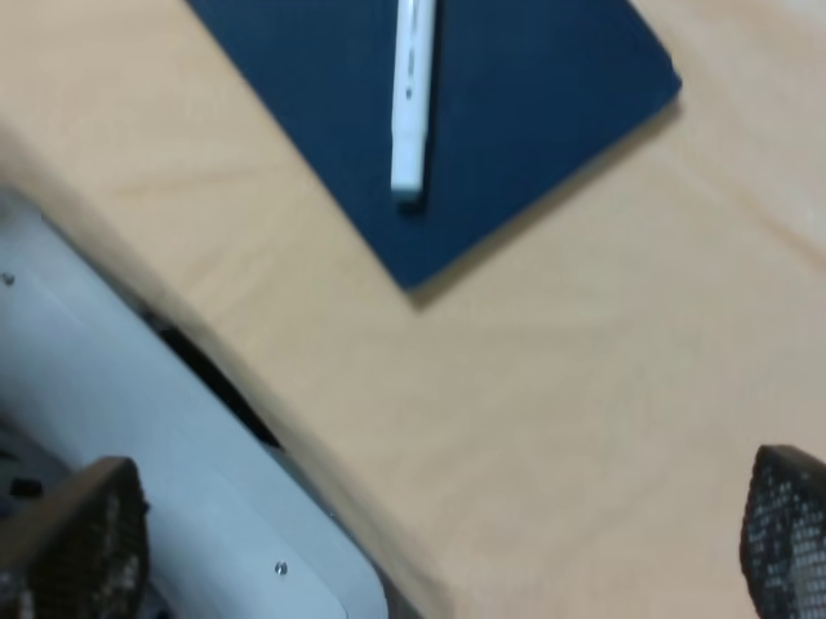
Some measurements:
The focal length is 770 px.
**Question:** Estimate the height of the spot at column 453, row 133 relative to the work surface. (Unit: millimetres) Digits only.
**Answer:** 16

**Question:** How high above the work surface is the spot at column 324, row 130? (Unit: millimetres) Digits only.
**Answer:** 17

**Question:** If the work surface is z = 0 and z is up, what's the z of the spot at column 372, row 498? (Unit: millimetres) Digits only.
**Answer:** 0

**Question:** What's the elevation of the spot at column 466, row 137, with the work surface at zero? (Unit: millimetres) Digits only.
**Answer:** 16

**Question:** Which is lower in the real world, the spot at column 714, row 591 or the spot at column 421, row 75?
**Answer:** spot at column 714, row 591

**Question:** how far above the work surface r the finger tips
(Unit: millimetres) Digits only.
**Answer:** 247

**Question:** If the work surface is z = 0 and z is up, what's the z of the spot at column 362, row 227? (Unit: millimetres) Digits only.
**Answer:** 16

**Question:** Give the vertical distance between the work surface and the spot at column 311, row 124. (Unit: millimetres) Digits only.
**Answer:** 17

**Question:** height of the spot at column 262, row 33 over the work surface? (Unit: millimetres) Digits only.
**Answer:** 17

